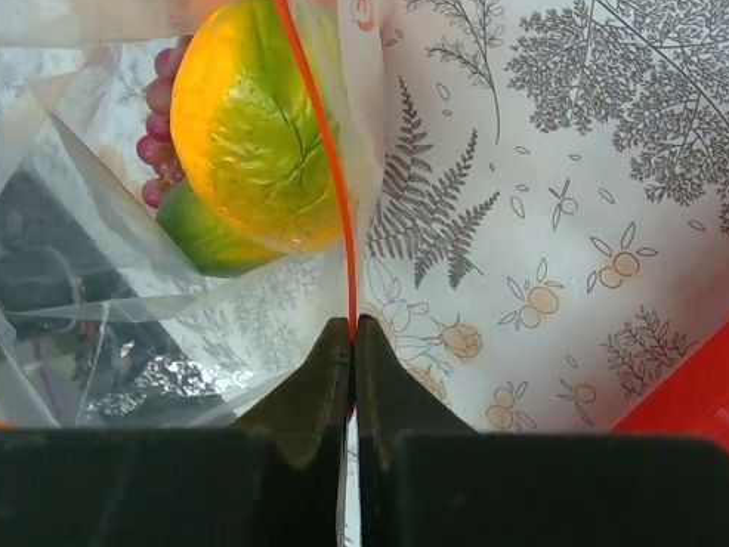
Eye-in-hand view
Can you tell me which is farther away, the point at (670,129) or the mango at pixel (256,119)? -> The point at (670,129)
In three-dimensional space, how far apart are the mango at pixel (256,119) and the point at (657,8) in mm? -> 154 mm
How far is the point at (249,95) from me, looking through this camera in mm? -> 139 mm
